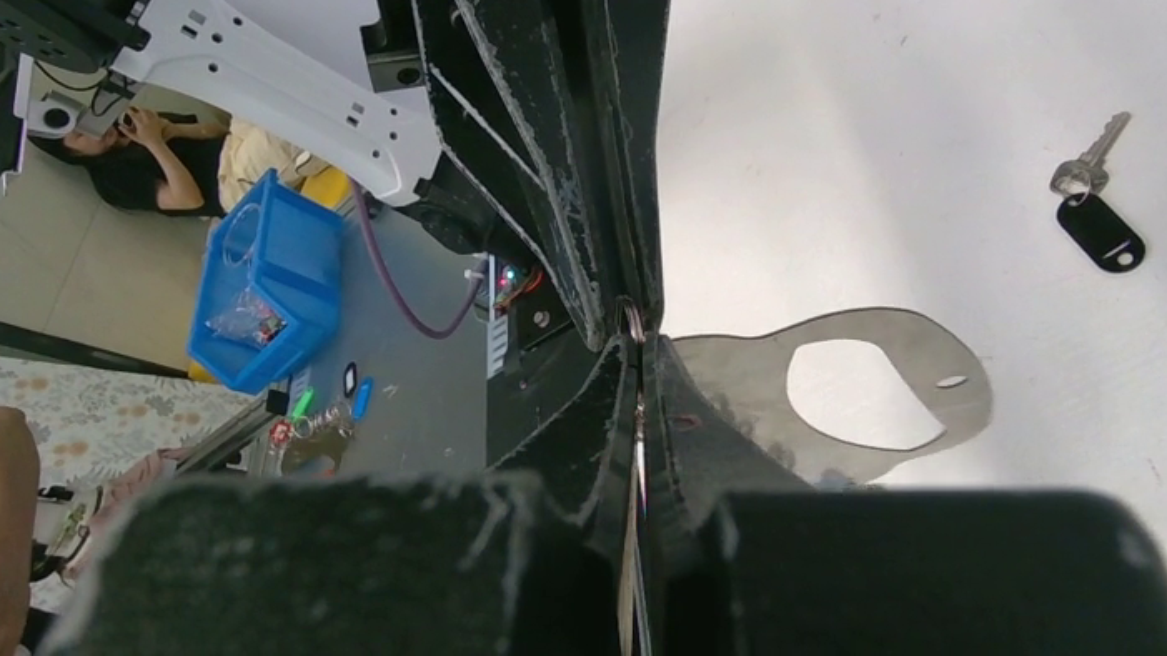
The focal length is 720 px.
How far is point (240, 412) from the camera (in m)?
0.927
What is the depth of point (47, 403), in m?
2.135
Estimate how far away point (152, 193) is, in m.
2.698
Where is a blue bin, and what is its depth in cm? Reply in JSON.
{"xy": [272, 252], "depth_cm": 85.9}
